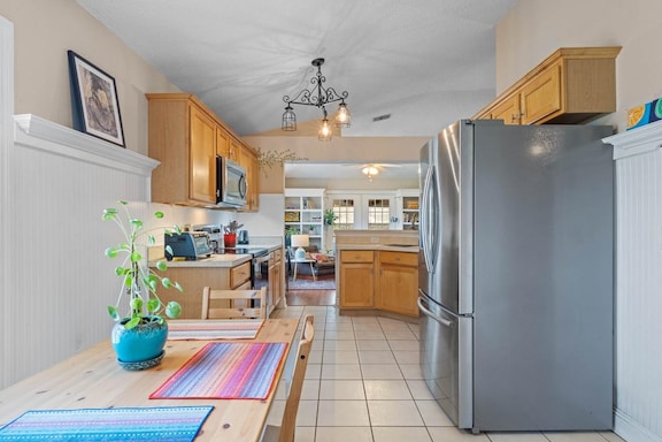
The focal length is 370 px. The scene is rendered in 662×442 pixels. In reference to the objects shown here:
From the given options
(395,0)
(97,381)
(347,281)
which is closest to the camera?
(97,381)

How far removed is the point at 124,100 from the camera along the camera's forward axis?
2.71 m

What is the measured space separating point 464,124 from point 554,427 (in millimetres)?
1727

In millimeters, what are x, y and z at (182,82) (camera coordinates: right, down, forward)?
(-1410, -1312, 3512)

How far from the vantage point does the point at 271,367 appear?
1190 mm

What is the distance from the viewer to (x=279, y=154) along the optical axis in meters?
5.54

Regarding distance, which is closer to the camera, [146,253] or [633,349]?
[633,349]

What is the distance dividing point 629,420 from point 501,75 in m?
2.69

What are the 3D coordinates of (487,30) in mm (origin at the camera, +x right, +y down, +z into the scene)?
(1401, -1693, 3271)

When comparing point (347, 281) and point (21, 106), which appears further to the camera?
point (347, 281)

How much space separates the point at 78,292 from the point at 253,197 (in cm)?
318

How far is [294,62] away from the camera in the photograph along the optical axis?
3.44 meters

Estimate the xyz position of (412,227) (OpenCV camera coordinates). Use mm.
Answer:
(2202, 178, 9860)

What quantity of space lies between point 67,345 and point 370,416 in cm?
182

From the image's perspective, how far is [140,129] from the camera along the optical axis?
9.52 feet

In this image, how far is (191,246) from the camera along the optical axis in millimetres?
3077

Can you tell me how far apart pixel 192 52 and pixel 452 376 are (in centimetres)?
301

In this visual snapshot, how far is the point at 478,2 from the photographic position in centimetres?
282

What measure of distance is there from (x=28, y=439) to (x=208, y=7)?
8.11 feet

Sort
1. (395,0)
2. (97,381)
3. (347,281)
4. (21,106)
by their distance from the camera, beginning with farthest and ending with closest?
(347,281), (395,0), (21,106), (97,381)

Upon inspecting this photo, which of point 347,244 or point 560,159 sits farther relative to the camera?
point 347,244

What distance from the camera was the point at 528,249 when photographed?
1989mm

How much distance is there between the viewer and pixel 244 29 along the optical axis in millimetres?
2738
